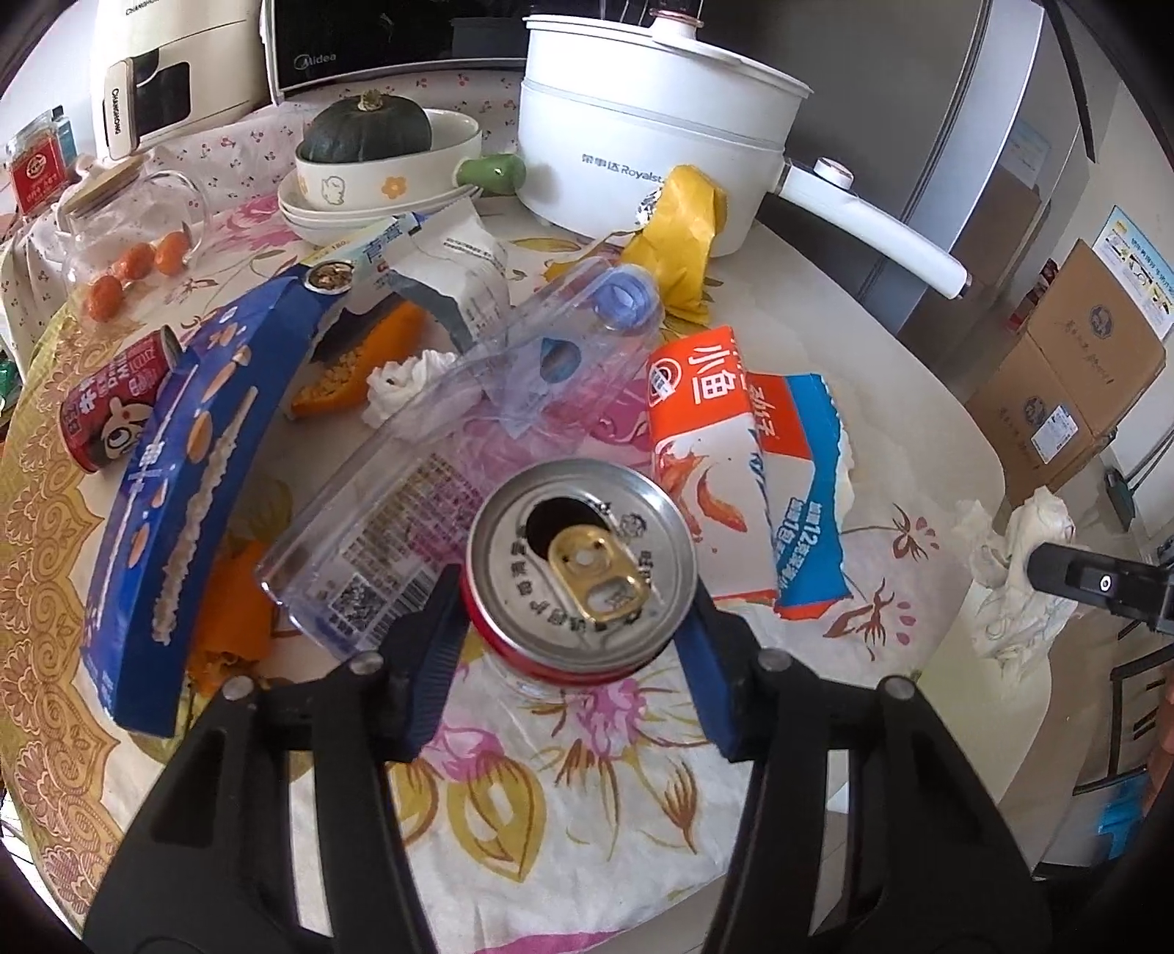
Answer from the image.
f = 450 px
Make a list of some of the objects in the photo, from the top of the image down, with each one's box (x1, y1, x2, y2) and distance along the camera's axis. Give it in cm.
1. white electric pot: [518, 12, 969, 297], 22.1 cm
2. dark green pumpkin: [299, 90, 432, 164], 22.5 cm
3. yellow wrapper: [620, 166, 727, 326], 24.7 cm
4. orange and white snack box: [649, 327, 779, 605], 16.2 cm

